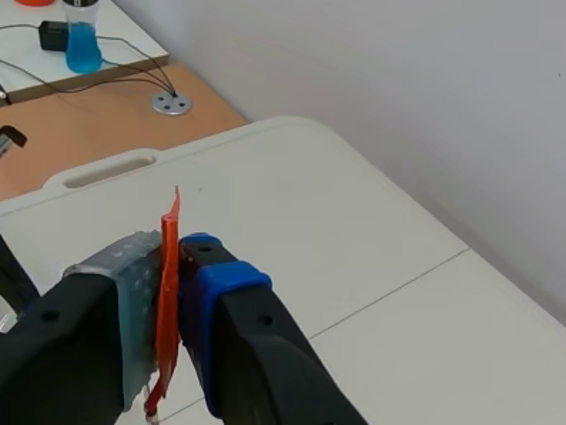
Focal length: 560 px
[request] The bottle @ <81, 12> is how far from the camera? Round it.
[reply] 99 cm
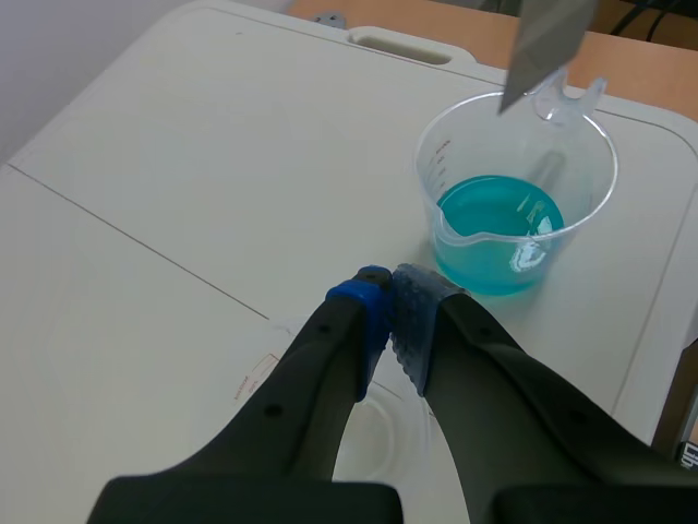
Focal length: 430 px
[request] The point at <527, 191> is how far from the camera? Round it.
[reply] 27 cm
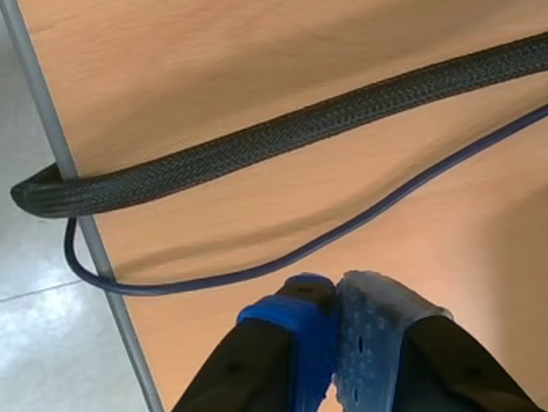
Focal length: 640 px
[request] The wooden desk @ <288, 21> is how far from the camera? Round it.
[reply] 28 cm
